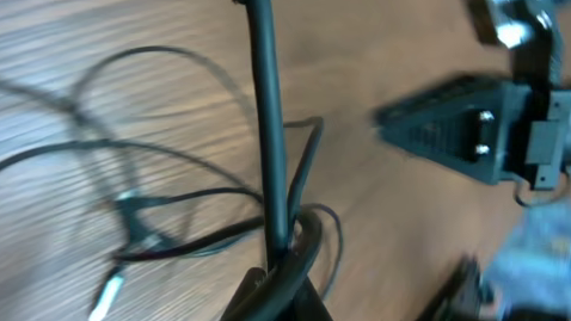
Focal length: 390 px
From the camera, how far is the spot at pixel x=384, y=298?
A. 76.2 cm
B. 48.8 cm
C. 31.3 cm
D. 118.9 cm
B. 48.8 cm
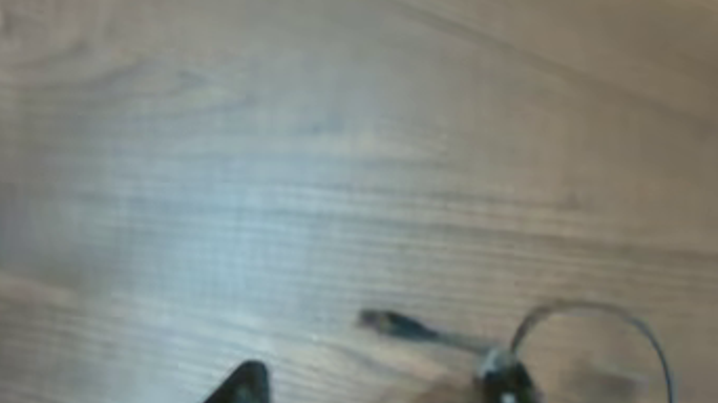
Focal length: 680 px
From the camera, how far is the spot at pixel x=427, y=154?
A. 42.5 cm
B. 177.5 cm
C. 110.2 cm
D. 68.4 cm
A. 42.5 cm
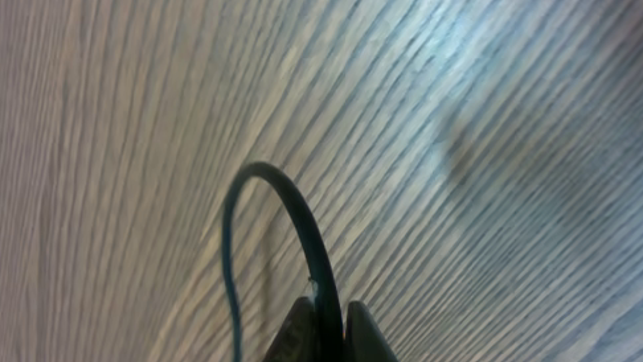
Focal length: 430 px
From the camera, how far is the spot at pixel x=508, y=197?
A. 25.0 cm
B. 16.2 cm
B. 16.2 cm
